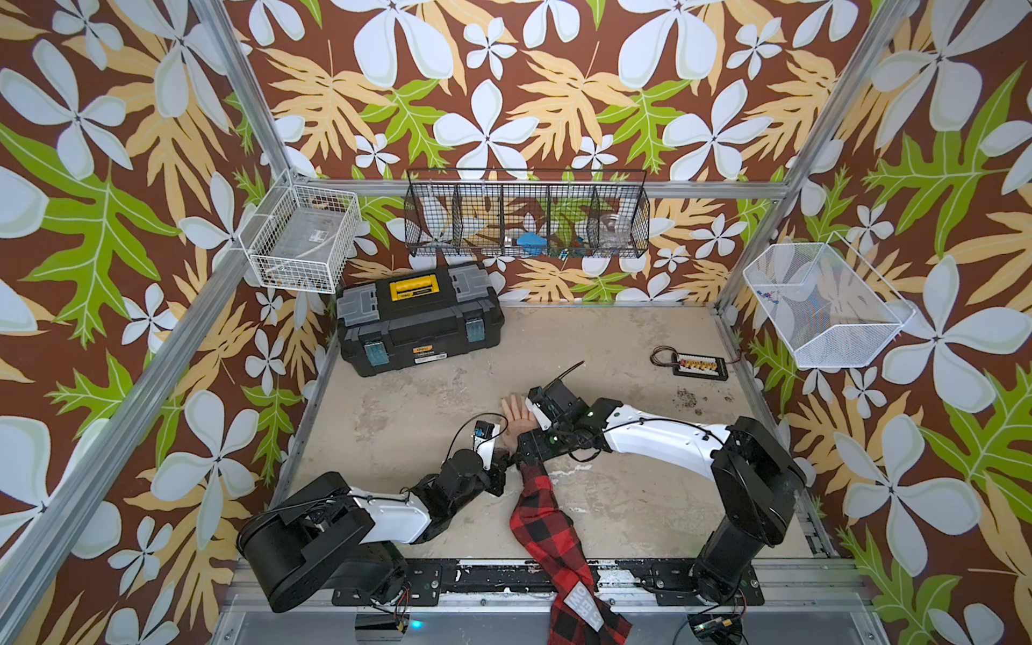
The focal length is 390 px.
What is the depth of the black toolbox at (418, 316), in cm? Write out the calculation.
True size: about 24.3 cm
Edge pixels: (409, 271), (427, 360)
Apparent size = sqrt((427 - 409)^2 + (360 - 271)^2) = 91 px
Depth = focal length * true size / apparent size = 390 * 24.3 / 91 = 104.1 cm
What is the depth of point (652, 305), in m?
1.28
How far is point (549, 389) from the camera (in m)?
0.70
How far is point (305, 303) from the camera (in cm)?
105.5
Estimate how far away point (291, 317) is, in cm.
97.9
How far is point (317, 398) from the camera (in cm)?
108.0
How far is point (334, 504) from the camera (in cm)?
50.2
